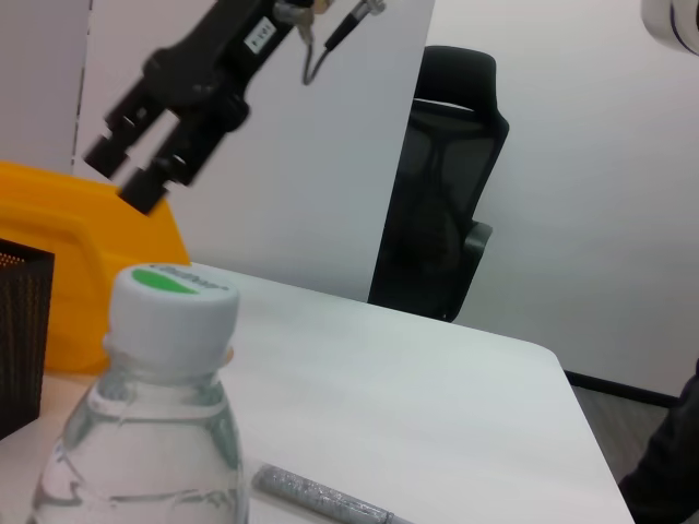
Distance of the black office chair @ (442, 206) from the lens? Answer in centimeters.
224.8 centimeters

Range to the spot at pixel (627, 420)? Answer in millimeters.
2670 millimeters

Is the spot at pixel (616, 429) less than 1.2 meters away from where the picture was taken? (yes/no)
No

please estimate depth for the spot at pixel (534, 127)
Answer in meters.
2.533 meters

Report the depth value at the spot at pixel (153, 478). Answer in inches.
6.3 inches

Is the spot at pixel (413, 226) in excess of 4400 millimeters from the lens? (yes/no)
No

